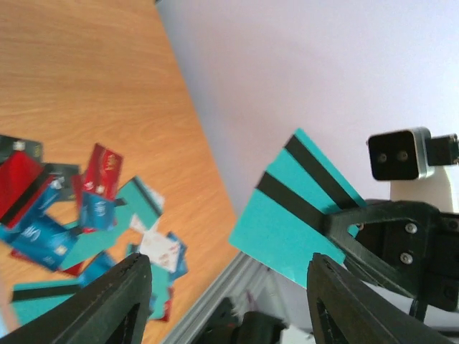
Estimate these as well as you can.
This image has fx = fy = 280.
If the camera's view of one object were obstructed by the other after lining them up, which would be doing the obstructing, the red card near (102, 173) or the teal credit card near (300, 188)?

the teal credit card

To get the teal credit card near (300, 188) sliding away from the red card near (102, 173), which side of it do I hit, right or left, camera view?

left

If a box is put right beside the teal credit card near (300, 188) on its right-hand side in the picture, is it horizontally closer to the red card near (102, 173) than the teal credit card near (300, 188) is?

no

